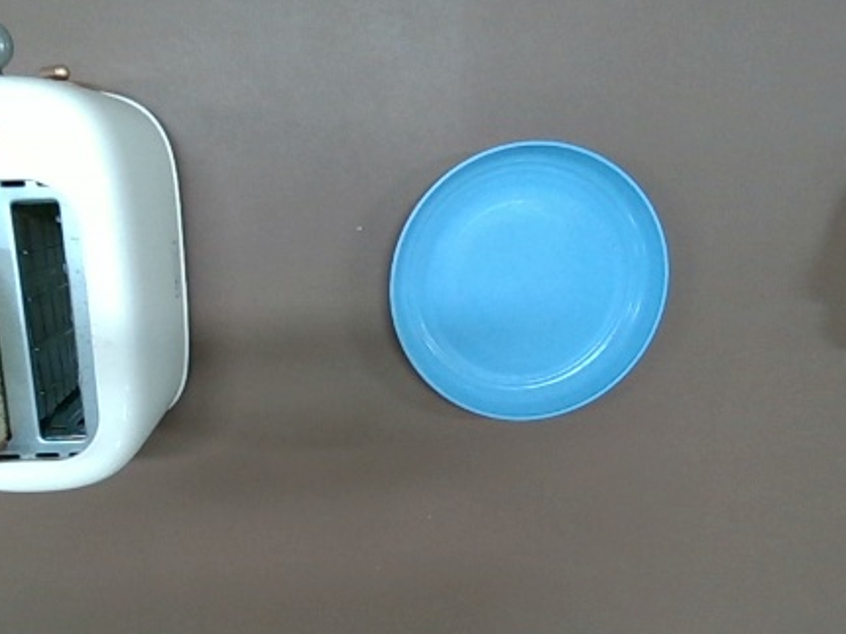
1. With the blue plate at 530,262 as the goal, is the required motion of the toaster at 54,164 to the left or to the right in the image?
Right.
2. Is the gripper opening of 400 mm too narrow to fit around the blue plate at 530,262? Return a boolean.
False
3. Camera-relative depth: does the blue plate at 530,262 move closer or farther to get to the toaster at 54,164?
Closer.
